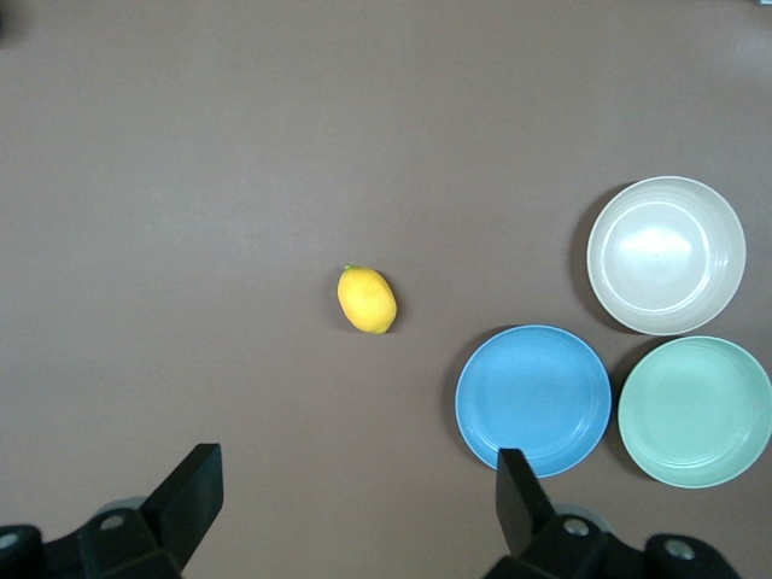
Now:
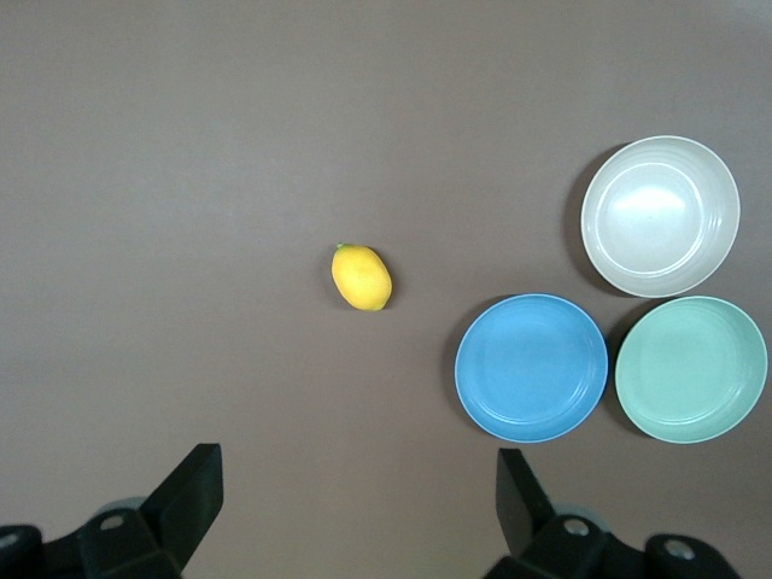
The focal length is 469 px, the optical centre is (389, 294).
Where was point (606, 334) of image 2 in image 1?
[610, 370]
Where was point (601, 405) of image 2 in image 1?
[603, 443]
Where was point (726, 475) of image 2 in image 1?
[733, 525]
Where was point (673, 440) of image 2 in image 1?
[677, 484]
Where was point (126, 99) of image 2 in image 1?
[151, 116]
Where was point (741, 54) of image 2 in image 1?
[746, 103]
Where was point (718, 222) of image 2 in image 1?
[724, 263]
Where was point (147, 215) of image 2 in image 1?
[161, 227]
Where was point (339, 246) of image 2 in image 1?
[346, 268]
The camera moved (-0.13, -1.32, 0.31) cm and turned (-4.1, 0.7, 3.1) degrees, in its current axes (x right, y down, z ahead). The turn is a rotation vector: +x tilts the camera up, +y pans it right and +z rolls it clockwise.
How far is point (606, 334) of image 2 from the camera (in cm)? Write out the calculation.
In image 1: (610, 370)
Lens distortion: small
Corrected for the turn = (610, 370) rotated by (4.1, -0.7, -3.1) degrees = (604, 324)
Parallax in y = 324 - 334 = -10 px
Pixels from centre = 324 - 294 = 30 px
Depth = (focal length × move down - pixels from centre × move ahead) / parallax = (469 × (-1.32) - 30 × 0.31) / (-10) = (-619.08 - 9.3) / (-10) = -628.38 / (-10) = 62.8 cm
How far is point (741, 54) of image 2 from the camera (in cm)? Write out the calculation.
In image 1: (746, 103)
Lens distortion: small
Corrected for the turn = (746, 103) rotated by (4.1, -0.7, -3.1) degrees = (737, 45)
Parallax in y = 45 - 54 = -9 px, too small to triangulate
Depth ≈ 57.1 cm
